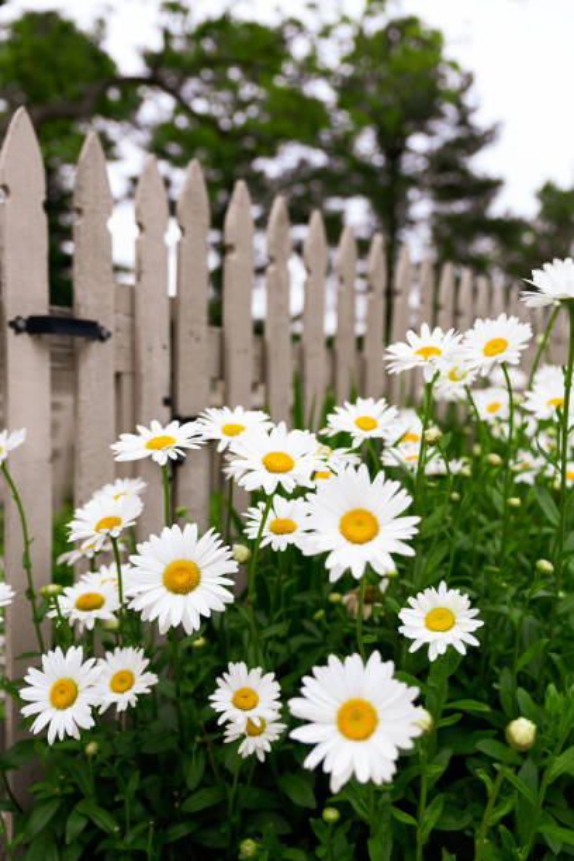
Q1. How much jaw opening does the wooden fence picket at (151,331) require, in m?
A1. 0.060m.

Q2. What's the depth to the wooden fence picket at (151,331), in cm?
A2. 160.6cm.

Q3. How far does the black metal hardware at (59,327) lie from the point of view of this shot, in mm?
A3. 1431mm.

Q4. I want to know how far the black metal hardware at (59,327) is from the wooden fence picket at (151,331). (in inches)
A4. 8.3in.

